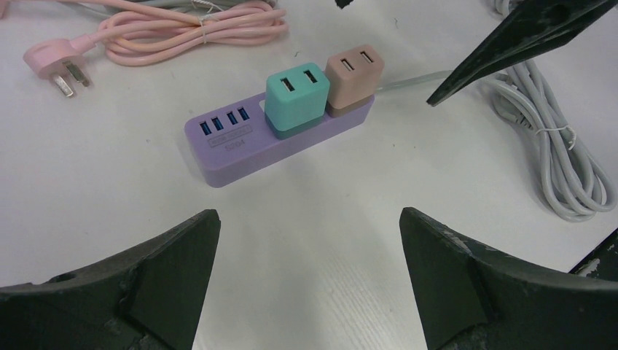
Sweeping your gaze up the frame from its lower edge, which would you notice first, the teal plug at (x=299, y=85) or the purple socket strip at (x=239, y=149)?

the purple socket strip

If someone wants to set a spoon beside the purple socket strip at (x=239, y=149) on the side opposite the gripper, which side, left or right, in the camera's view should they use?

left

